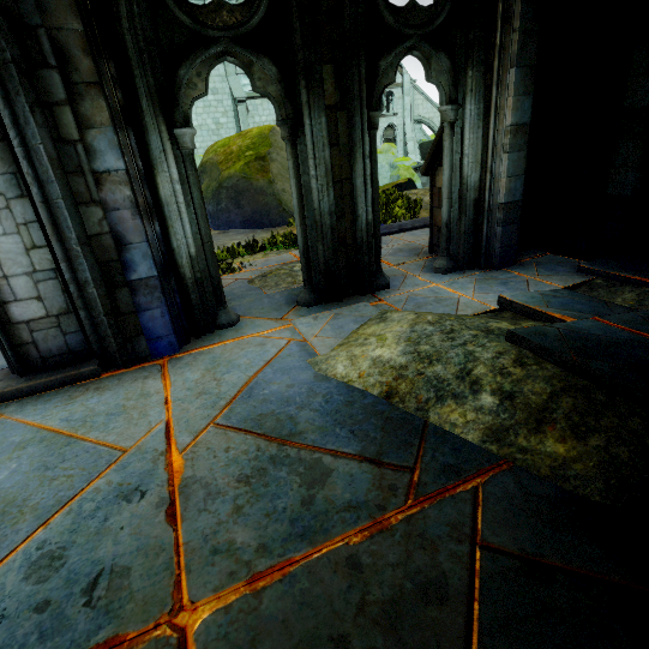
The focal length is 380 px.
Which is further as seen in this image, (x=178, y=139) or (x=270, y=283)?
(x=270, y=283)

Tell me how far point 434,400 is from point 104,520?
2317mm

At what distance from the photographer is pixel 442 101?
4.86 meters

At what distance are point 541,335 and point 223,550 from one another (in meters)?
2.67

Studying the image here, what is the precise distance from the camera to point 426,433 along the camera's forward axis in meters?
2.71

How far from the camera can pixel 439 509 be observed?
7.11 feet

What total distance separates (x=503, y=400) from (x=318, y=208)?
9.73 feet

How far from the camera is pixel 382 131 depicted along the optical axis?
1286 inches

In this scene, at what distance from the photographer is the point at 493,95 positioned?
4.75 metres

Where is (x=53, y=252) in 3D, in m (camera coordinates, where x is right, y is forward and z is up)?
(-2.55, 3.57, 0.68)

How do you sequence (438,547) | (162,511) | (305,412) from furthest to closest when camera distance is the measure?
1. (305,412)
2. (162,511)
3. (438,547)

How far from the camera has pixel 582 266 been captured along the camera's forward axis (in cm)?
516

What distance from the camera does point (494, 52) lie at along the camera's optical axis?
4.57 meters

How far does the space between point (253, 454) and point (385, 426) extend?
96 cm

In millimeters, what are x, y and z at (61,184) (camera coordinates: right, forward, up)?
(-2229, 3210, 1193)

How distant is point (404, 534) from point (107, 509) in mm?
1800

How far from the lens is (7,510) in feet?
8.05

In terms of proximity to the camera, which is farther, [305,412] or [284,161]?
[284,161]

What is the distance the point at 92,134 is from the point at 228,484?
10.1 ft

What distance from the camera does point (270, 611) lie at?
5.84ft

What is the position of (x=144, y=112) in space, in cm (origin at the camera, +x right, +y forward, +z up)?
(-169, 354, 199)

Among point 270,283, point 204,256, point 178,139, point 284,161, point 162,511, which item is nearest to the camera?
point 162,511

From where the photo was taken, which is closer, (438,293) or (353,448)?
(353,448)
